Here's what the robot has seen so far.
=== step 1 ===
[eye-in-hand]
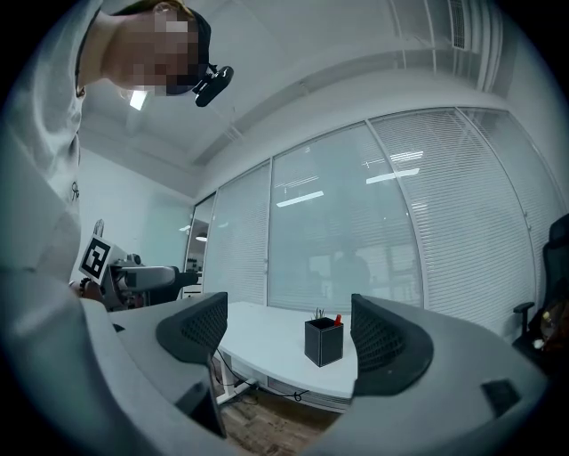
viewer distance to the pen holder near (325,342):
0.30 m.
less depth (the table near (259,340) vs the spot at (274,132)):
The table near (259,340).
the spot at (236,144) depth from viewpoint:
2.11 m.
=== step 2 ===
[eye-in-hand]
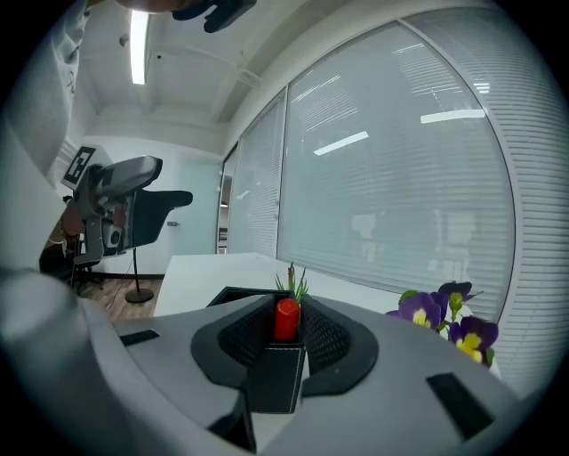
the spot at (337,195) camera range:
0.57 m.
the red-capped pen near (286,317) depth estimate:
0.09 m.
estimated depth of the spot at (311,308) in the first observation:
0.83 m.
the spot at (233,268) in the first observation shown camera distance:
1.31 m.
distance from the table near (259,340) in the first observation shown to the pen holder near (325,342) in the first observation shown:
0.28 m.
